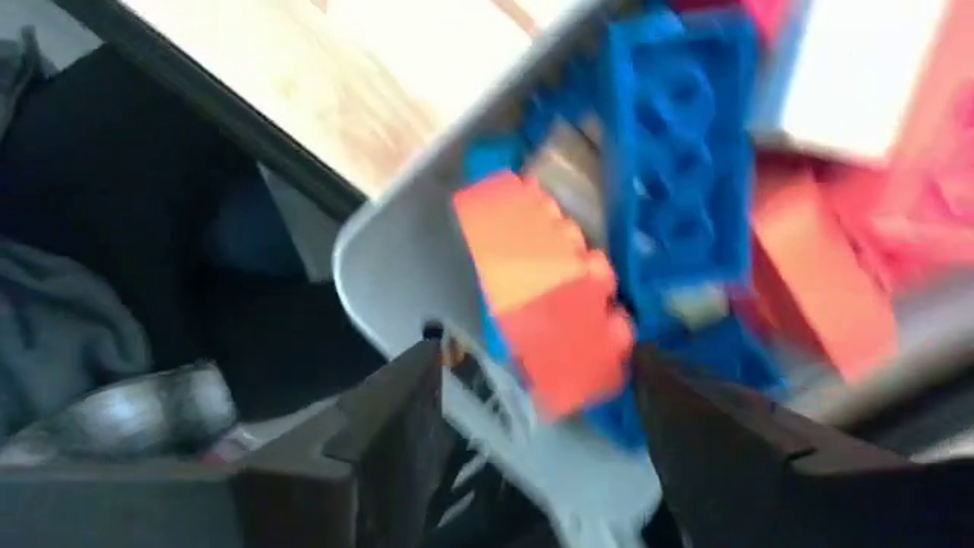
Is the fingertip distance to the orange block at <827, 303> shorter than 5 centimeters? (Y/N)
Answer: N
